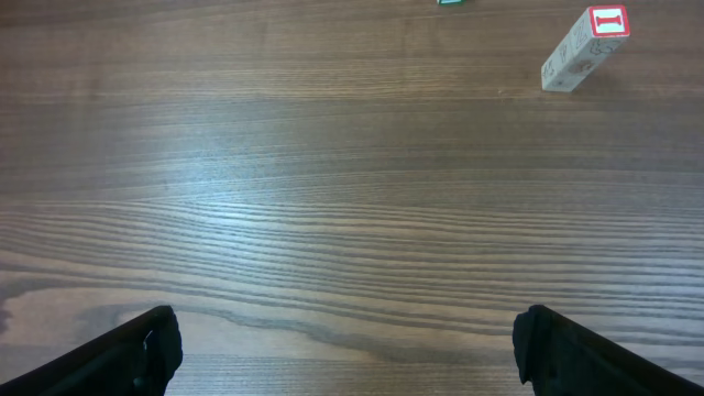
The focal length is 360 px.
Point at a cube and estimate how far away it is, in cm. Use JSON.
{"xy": [600, 32], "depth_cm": 29.1}
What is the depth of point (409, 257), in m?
0.354
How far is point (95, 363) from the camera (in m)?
0.066
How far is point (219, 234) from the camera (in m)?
0.374
